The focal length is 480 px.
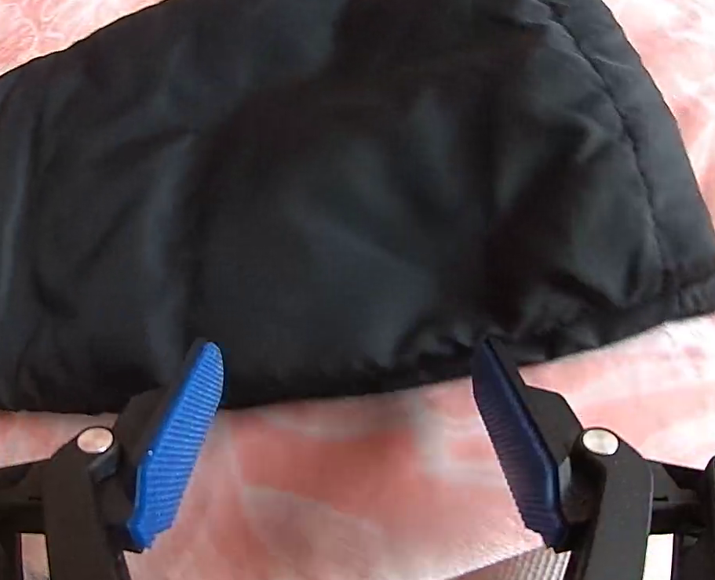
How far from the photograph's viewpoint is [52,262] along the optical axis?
169 mm

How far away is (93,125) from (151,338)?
0.11 m

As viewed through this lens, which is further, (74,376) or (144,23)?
(144,23)

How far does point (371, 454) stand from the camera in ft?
0.46

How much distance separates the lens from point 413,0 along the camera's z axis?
0.17 metres

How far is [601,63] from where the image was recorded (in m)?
0.14

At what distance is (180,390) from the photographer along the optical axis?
93 mm

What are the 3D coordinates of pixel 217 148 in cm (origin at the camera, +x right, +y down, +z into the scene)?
(-5.2, -5.2, 16.8)

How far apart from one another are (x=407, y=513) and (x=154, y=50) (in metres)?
0.21

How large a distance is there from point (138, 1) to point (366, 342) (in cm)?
27.1

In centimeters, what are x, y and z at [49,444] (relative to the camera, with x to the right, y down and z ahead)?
(-13.3, 7.2, 17.2)

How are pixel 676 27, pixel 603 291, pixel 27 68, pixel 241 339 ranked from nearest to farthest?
pixel 603 291 → pixel 241 339 → pixel 676 27 → pixel 27 68

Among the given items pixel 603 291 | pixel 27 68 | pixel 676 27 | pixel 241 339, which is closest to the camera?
pixel 603 291

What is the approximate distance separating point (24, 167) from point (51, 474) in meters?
0.19

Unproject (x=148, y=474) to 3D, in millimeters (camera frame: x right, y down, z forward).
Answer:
(-34, 32, 71)

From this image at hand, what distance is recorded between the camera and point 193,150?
0.17 metres

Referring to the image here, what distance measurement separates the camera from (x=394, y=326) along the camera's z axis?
135 mm

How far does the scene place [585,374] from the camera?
0.13 m

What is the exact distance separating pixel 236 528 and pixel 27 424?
11.6cm

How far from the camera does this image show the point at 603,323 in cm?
12.8

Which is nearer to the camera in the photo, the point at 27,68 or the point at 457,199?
the point at 457,199

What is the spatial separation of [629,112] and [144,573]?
0.24m

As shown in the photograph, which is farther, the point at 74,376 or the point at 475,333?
the point at 74,376
